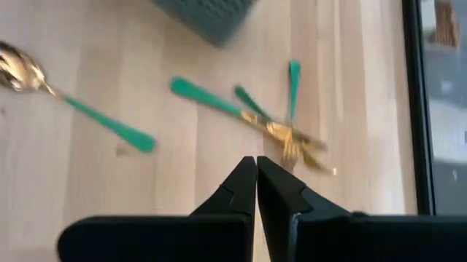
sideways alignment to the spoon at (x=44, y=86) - 22 cm left
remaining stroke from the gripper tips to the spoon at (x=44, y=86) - 17 cm
